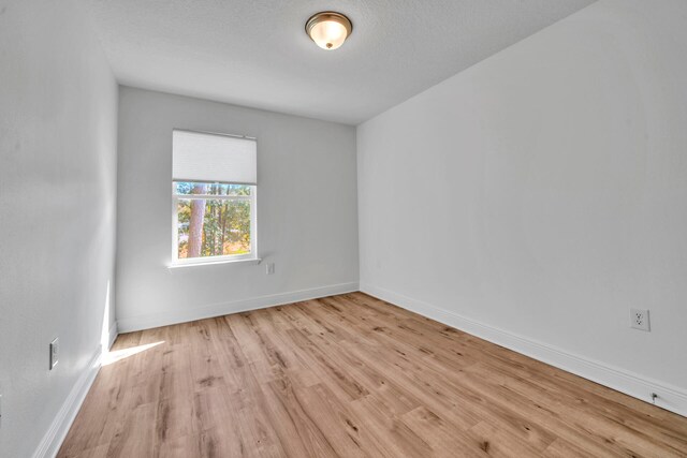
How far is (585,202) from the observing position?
1952 mm

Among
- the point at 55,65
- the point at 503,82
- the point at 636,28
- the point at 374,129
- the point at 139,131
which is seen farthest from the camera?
the point at 374,129

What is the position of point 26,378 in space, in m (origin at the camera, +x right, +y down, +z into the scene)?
(-1.26, 0.59, 1.15)

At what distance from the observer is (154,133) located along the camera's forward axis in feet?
9.82

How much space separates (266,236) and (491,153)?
2601 millimetres

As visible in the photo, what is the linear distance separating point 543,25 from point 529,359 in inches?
97.9

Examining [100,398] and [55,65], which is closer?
[55,65]

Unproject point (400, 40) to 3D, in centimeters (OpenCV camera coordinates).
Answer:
(44, -146, 223)

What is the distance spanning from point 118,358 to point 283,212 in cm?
215

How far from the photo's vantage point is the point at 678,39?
1576 millimetres

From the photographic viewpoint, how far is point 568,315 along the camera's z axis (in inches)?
80.4

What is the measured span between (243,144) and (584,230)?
3.37 meters

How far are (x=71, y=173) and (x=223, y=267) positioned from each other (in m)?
1.87

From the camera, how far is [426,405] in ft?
5.47

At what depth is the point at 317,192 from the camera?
13.0 feet

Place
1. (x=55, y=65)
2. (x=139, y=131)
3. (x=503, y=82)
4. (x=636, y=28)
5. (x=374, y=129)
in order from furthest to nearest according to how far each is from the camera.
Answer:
(x=374, y=129) > (x=139, y=131) > (x=503, y=82) > (x=636, y=28) > (x=55, y=65)

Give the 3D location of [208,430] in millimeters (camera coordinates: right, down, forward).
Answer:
(-704, 1055, 1505)

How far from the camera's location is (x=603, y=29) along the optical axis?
184cm

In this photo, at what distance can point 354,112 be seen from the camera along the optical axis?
3723 millimetres

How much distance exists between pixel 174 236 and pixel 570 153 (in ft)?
12.0

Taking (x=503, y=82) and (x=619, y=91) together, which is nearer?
(x=619, y=91)

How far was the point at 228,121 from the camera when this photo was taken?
337cm

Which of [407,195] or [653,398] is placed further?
[407,195]
